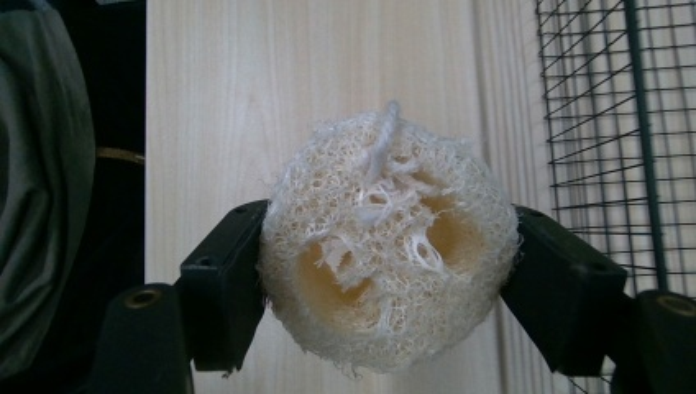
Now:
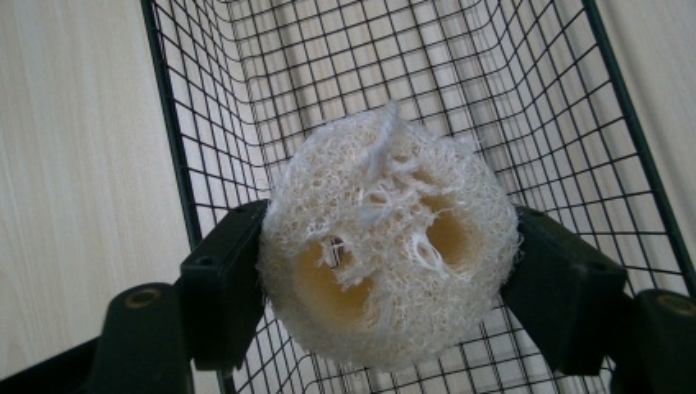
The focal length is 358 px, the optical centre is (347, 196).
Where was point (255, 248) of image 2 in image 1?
on the gripper
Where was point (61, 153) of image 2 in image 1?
[332, 61]
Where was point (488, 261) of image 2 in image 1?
moved
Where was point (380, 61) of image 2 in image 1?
[678, 47]
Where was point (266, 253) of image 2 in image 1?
on the gripper
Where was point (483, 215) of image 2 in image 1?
moved
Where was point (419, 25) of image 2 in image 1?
out of view
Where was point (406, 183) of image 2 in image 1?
moved
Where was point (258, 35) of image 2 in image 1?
out of view
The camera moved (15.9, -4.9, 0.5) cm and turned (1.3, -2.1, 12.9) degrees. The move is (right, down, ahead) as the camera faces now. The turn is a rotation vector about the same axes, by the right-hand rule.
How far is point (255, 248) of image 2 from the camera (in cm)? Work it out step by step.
In image 1: it moves with the camera, so can't triangulate
Estimated depth ≈ 7.8 cm
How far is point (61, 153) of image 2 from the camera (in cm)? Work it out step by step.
In image 1: (332, 61)
Lens distortion: small
Without the rotation = (332, 61) rotated by (-1.3, 2.1, -12.9) degrees = (317, 76)
Disparity in x = 317 - 61 = 256 px
Pixels from centre = 317 - 347 = -30 px
Depth = (focal length × move right - pixels from centre × move ahead) / disparity = (358 × 15.9 - (-30) × 0.5) / 256 = (5692.2 - (-15)) / 256 = 5707.2 / 256 = 22.3 cm
